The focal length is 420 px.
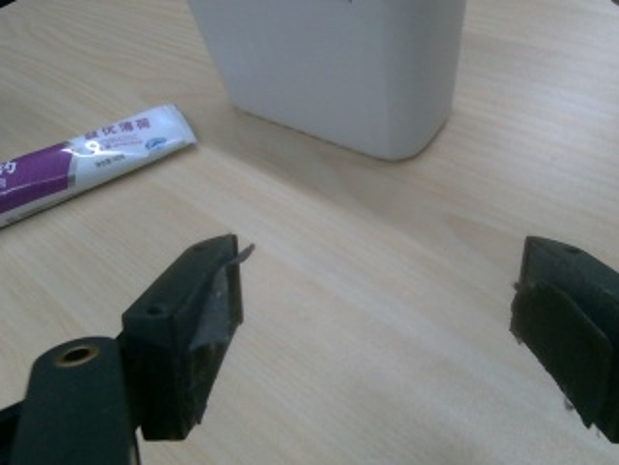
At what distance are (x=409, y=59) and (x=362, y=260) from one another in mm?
93

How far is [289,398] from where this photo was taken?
169 millimetres

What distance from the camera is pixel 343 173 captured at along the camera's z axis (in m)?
0.235

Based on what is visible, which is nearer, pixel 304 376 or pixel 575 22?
pixel 304 376

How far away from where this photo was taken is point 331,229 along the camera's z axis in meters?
0.214

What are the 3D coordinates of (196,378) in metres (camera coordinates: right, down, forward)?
(-0.019, 0.025, 0.074)

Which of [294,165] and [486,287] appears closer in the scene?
[486,287]

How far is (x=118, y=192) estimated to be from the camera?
258 mm

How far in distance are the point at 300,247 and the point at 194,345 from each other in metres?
0.138

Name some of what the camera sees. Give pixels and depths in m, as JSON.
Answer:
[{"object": "white holder", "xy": [337, 66], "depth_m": 0.199}]

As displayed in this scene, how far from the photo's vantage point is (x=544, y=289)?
84mm

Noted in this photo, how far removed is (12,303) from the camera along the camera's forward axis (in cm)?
22.3

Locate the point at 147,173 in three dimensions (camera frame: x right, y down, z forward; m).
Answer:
(-0.098, -0.036, 0.264)

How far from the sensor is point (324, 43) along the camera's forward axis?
193 mm

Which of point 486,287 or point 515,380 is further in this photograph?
point 486,287

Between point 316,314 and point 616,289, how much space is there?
132 mm

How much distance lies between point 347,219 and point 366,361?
7.4 cm

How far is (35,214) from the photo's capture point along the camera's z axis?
0.260 m
